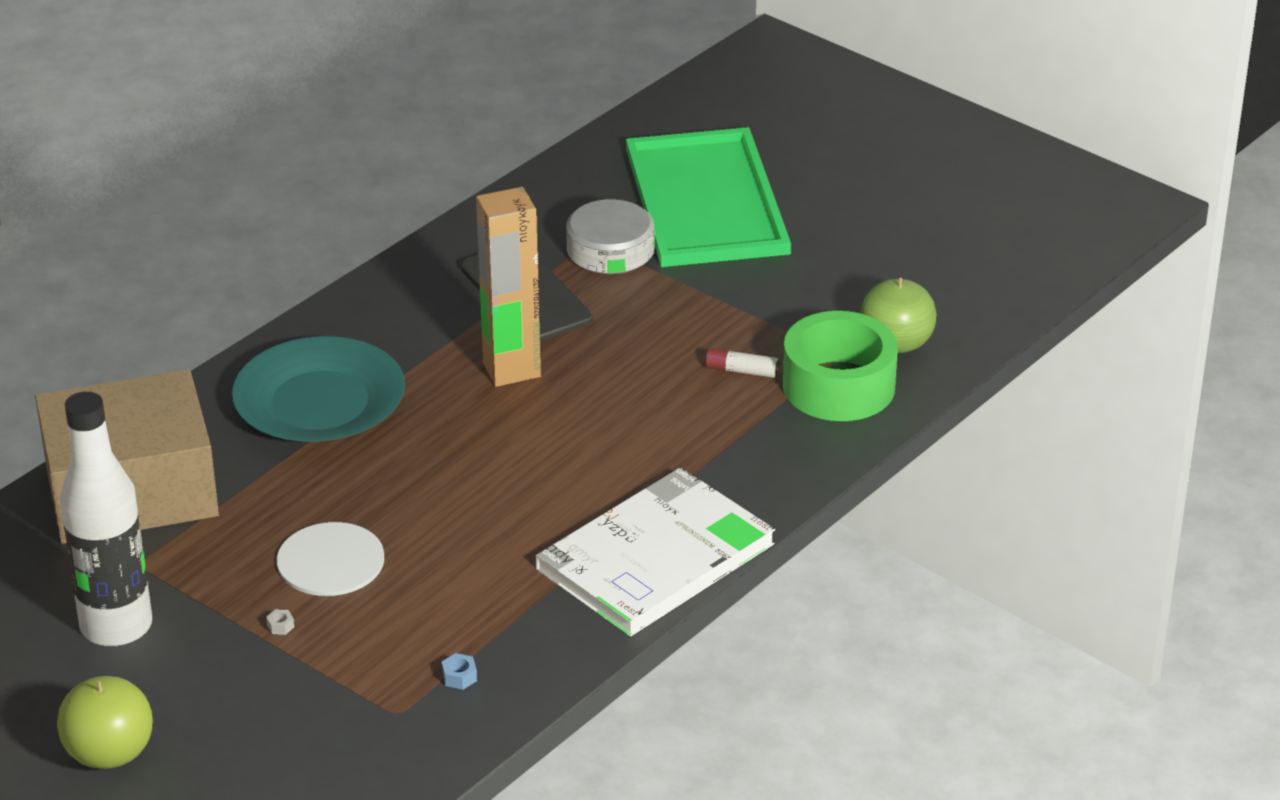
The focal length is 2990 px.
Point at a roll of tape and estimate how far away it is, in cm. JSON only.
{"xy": [835, 384], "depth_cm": 267.9}
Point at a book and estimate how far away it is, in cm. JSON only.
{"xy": [655, 551], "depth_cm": 253.7}
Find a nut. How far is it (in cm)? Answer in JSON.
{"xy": [459, 665], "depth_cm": 244.2}
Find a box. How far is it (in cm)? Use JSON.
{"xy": [143, 445], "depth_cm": 255.3}
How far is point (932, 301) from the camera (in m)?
2.768
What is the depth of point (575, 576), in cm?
251.2
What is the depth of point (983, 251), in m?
2.915
